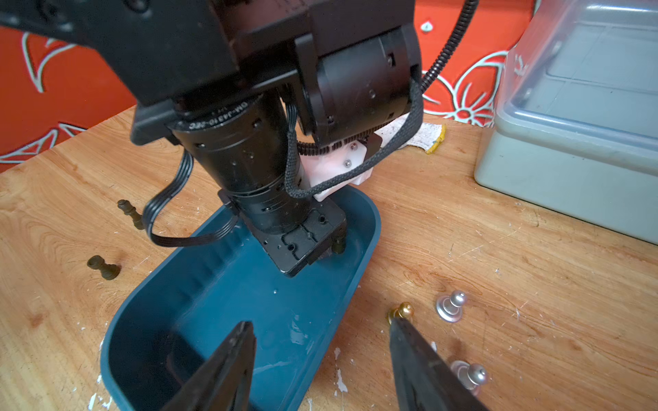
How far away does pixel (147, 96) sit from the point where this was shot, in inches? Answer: 3.1 inches
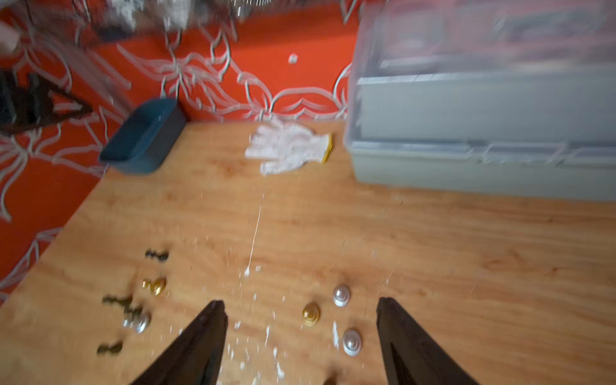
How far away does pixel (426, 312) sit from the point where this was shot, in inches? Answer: 11.7 inches
